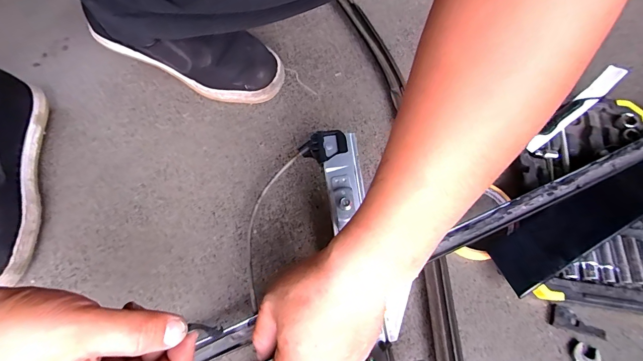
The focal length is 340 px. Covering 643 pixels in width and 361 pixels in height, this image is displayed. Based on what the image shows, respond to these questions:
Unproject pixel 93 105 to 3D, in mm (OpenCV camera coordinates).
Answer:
(-329, -107, 492)

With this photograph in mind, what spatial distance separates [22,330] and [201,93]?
0.36 m

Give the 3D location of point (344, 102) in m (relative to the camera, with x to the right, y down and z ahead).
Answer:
(0.032, -0.109, 0.480)

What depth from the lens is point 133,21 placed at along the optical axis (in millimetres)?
370

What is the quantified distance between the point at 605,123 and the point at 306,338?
0.46 m

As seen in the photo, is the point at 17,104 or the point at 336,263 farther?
the point at 17,104

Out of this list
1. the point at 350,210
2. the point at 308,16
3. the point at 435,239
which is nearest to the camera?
the point at 435,239

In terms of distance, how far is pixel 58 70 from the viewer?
0.53 metres

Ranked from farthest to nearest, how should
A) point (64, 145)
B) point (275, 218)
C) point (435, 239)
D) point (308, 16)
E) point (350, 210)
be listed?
point (308, 16) → point (64, 145) → point (275, 218) → point (350, 210) → point (435, 239)

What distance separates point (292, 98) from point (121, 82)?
260 mm

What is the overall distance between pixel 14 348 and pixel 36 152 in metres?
0.34

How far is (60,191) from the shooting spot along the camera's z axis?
17.27 inches

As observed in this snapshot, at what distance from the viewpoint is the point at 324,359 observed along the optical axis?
0.23 metres

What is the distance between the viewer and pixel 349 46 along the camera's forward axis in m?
0.52

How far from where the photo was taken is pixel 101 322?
0.20m

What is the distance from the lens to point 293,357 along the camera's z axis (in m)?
0.23

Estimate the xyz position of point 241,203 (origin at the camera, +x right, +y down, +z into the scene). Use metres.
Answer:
(-0.099, 0.028, 0.423)

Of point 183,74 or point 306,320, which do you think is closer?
point 306,320

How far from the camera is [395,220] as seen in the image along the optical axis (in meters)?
0.20

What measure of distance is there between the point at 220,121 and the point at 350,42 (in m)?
0.23

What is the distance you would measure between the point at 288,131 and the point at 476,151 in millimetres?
314

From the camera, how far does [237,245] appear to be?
402 mm
